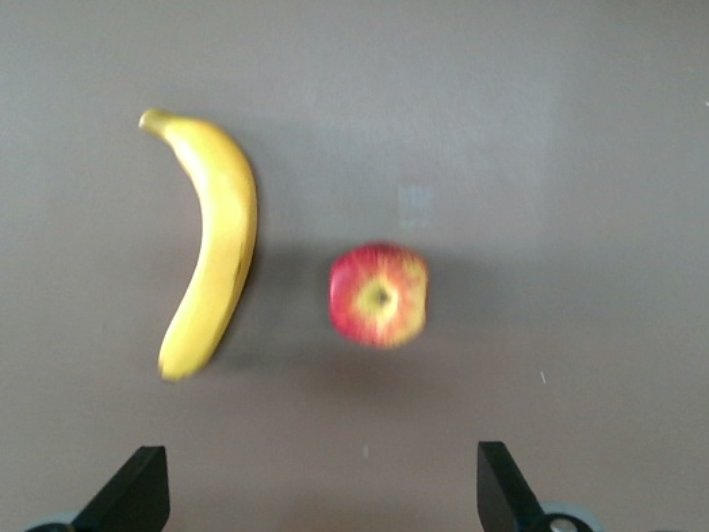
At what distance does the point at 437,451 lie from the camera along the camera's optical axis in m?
0.40

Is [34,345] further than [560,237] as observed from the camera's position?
Yes

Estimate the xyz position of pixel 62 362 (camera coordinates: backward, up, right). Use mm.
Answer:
(-399, -73, -222)

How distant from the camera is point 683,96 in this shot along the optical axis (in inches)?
13.98

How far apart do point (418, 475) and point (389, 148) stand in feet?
0.81

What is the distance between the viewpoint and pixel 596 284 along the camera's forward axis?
0.38m

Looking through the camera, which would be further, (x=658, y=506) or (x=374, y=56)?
(x=658, y=506)

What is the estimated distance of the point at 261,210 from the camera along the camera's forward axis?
0.38 meters

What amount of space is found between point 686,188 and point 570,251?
0.09 m

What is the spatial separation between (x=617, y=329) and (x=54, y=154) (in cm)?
42.8

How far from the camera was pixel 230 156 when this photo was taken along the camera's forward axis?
1.142ft

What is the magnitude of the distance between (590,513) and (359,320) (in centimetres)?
24.0

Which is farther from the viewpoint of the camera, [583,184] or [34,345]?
[34,345]

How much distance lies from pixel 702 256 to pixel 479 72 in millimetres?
206

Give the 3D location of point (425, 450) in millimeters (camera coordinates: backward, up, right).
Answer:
(-397, -139, 54)

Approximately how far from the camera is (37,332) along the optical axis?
397 mm

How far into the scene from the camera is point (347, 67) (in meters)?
0.36

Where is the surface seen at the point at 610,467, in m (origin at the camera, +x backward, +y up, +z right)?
(-0.392, -0.151, 0.193)

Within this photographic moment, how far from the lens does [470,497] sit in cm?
40.0

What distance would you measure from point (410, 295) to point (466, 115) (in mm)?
134

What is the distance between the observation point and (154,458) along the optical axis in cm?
14.2
